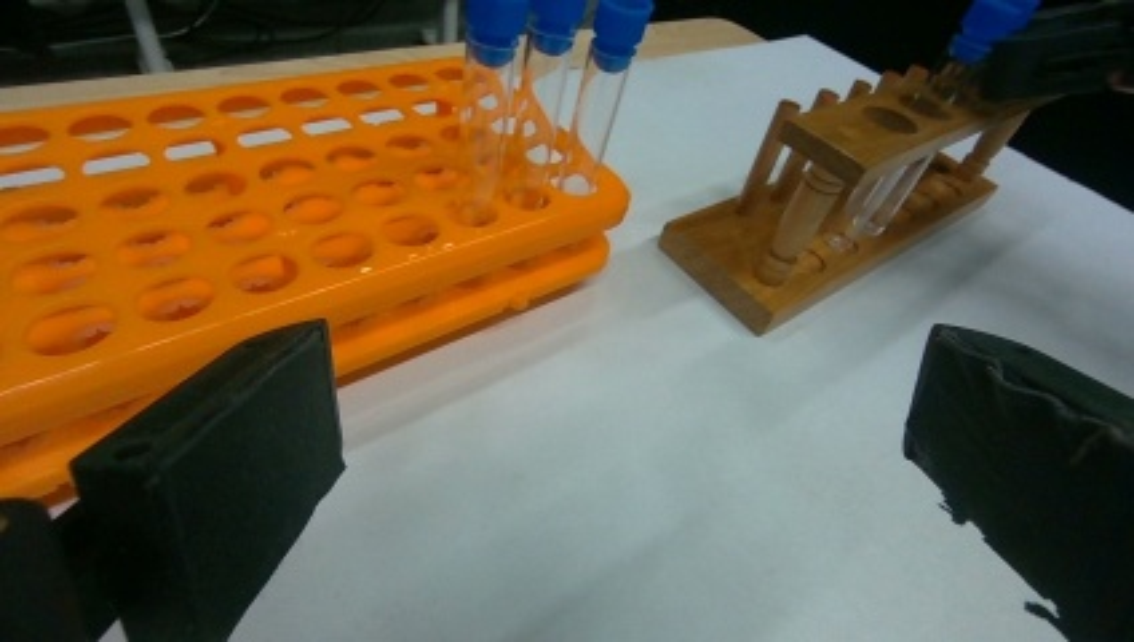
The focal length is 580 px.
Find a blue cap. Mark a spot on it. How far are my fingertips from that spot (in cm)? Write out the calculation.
Where the fingertips would meet: at (616, 360), depth ≈ 11.4 cm
Blue cap: at (498, 28), depth ≈ 14.9 cm
Forward = object depth − fingertip depth = 14.9 − 11.4 = 3.5 cm
Right of the fingertips ≈ -2.7 cm
Down from the fingertips ≈ -8.3 cm
Straight-line distance = √(forward² + right² + down²) = √(3.5² + (-2.7)² + (-8.3)²) = 9.4 cm
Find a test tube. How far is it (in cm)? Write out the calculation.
Pixel: (477, 116)
Opposite edges: (461, 110), (509, 113)
Size in pixels = √((509 − 461)² + (113 − 110)²) = 48 px
True size ≈ 1.4 cm
Distance from the camera = focal length × true size / size in pixels = 580 × 1.4 / 48 = 16.9 cm
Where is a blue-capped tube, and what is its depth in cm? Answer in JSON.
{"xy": [530, 111], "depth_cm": 18.7}
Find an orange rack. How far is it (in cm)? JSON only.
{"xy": [223, 212], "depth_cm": 17.7}
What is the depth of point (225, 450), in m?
0.063
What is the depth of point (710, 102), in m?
0.408
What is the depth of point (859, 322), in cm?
27.1
